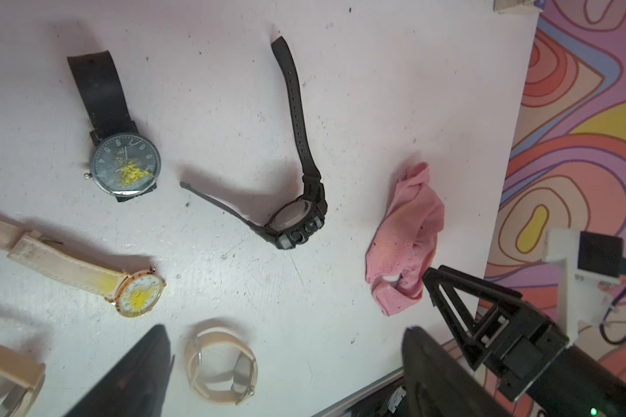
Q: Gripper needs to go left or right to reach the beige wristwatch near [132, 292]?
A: Left.
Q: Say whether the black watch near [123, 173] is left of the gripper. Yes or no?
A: Yes.
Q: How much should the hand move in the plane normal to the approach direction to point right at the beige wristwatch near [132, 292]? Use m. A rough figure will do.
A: 0.10 meters to the left, 0.06 meters down.
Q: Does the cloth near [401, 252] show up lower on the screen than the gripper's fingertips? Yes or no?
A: No.
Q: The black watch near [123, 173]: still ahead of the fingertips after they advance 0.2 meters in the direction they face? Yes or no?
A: No.
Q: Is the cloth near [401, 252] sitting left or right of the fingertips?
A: Right.
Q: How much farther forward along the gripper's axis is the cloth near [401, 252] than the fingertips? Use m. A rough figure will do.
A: 0.22 meters.
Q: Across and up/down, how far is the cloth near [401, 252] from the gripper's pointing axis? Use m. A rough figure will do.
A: 0.15 meters to the right, 0.15 meters down.
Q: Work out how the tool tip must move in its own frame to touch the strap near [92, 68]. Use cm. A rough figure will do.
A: 10 centimeters to the left, 7 centimeters up, 10 centimeters forward.
